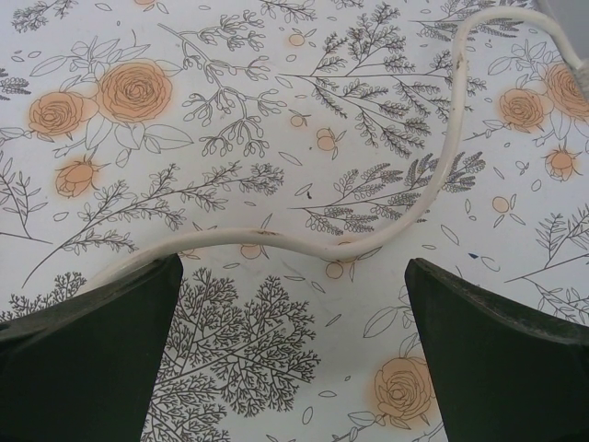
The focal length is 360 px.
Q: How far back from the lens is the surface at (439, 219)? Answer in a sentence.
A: The distance between the camera and the surface at (439, 219) comes out to 18.9cm.
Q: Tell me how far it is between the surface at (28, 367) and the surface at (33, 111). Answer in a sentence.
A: In the real scene, the surface at (28, 367) and the surface at (33, 111) are separated by 17.1cm, point to point.
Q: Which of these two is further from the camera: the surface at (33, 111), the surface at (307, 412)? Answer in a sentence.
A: Depth comparison of the surface at (33, 111) and the surface at (307, 412): the farther is the surface at (33, 111).
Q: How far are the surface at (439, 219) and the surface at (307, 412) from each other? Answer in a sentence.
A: The direct distance between the surface at (439, 219) and the surface at (307, 412) works out to 11.4cm.
